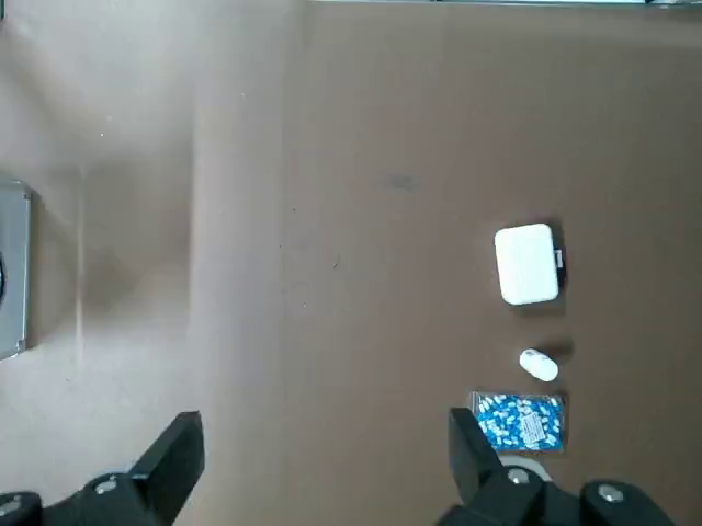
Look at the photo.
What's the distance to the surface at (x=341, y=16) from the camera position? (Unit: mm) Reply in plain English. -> In this image, the depth of the surface at (x=341, y=16) is roughly 605 mm.
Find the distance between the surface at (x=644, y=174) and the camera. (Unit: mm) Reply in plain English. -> The surface at (x=644, y=174) appears at a camera distance of 613 mm.
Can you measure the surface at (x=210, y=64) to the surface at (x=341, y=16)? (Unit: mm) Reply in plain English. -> The estimated distance from the surface at (x=341, y=16) to the surface at (x=210, y=64) is 201 mm.
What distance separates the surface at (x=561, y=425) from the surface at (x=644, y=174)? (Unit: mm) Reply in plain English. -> The surface at (x=561, y=425) and the surface at (x=644, y=174) sit about 386 mm from each other.
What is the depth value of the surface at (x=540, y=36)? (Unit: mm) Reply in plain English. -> Looking through the camera, the surface at (x=540, y=36) is about 606 mm away.
